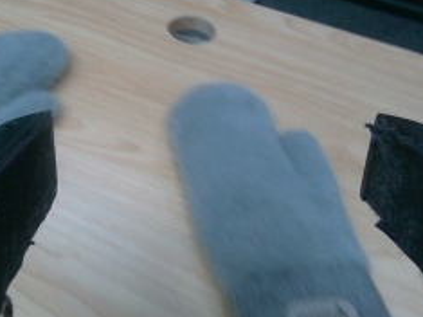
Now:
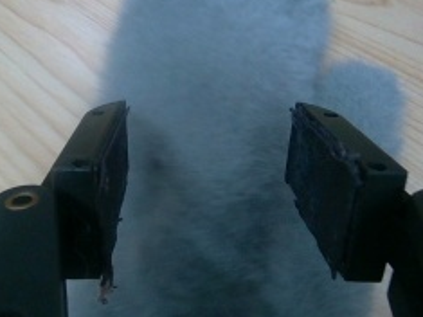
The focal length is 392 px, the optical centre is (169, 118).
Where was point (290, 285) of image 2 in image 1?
out of view
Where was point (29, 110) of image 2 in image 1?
out of view
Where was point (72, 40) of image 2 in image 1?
[75, 288]
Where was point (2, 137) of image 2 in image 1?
out of view
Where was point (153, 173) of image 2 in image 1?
out of view
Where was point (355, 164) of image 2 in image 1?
on the gripper
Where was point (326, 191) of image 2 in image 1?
on the gripper
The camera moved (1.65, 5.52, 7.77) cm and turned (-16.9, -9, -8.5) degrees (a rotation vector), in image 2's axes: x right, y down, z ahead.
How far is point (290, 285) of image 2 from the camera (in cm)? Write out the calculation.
Same point in image 1: out of view, so can't triangulate
Depth by eye ≈ 9.9 cm
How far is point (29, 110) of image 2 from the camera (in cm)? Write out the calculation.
Same point in image 1: out of view, so can't triangulate
Depth by eye ≈ 15.4 cm
